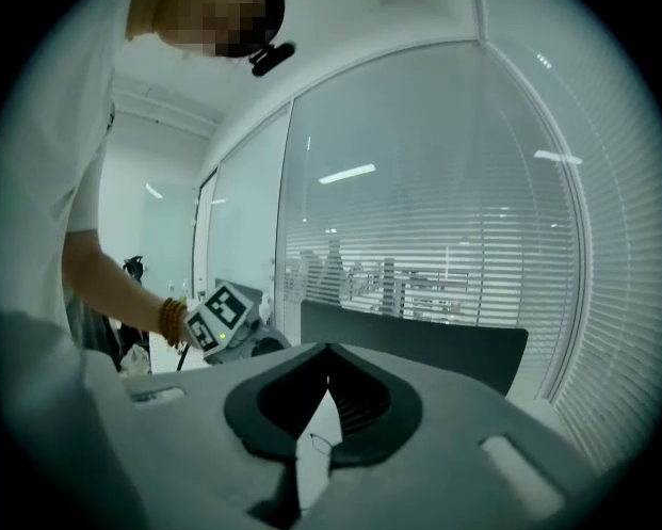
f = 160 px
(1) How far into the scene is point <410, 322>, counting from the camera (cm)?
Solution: 44 cm
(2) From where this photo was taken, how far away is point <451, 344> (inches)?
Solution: 15 in
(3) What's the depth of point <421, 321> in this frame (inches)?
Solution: 17 in
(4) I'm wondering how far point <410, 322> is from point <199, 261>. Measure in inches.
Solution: 84 in
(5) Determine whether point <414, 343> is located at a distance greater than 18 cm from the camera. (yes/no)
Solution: Yes
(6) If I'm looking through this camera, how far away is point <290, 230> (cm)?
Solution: 76 cm
